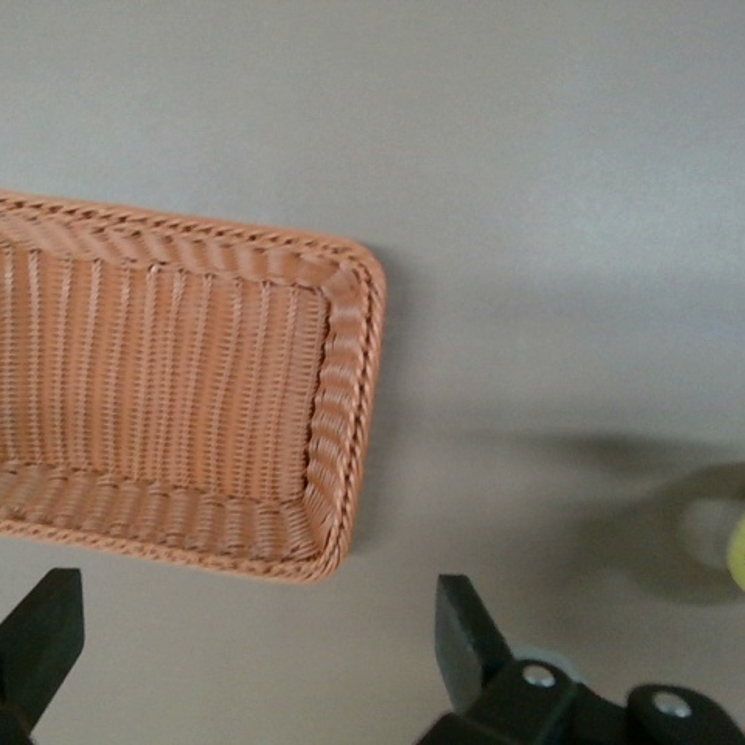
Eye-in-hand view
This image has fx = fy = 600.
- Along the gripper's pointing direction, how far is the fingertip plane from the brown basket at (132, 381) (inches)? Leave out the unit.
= 12.3
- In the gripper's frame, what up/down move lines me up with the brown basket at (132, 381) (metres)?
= 0.034 up
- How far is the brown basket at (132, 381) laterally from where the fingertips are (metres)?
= 0.120 left
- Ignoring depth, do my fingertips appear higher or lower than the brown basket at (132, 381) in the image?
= lower
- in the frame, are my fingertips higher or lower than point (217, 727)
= higher
